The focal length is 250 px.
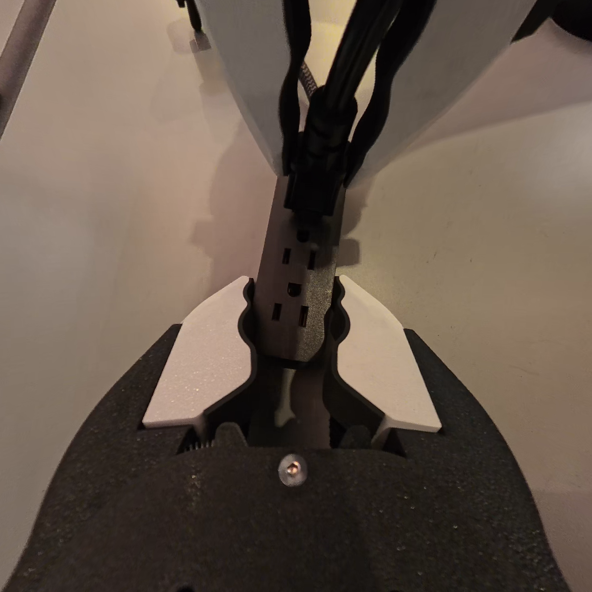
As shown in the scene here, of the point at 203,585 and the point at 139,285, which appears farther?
the point at 139,285

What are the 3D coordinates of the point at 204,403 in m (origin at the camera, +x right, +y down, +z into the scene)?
(-0.024, 0.028, 0.065)

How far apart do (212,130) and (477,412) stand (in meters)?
0.206

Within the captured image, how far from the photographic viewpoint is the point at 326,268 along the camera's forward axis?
0.126 m

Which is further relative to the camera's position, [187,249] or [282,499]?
[187,249]

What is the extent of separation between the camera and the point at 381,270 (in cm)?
15.0

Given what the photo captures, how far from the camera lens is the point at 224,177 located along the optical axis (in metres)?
0.162

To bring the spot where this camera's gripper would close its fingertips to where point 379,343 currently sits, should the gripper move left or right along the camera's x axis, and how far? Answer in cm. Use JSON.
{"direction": "right", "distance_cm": 3.0}

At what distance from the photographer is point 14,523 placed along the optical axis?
11.9 centimetres

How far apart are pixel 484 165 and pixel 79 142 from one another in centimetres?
27.2

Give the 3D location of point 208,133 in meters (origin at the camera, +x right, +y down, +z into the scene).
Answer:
(-0.059, -0.110, 0.169)

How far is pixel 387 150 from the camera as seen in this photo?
8.3 cm

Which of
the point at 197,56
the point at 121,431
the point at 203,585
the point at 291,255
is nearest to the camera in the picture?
the point at 203,585

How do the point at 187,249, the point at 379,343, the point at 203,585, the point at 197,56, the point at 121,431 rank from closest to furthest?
1. the point at 203,585
2. the point at 121,431
3. the point at 379,343
4. the point at 187,249
5. the point at 197,56

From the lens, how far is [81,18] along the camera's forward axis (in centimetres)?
18.9

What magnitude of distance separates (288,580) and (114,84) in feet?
0.885

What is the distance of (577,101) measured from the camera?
0.179 m

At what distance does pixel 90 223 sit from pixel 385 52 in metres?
0.175

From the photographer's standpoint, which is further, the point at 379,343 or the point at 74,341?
the point at 74,341

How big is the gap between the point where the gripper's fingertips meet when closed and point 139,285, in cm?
9.1

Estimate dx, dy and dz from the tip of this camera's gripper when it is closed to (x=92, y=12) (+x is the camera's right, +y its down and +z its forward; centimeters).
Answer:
(-15.5, -20.9, 4.6)

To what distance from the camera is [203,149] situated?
0.166m

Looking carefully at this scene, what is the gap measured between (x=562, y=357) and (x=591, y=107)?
18.4 cm

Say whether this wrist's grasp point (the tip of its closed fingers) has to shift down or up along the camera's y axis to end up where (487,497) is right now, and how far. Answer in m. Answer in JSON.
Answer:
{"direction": "down", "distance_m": 0.049}

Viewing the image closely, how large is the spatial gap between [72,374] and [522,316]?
255mm

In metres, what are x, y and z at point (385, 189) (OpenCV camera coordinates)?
(0.058, -0.070, 0.162)

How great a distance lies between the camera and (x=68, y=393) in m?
0.132
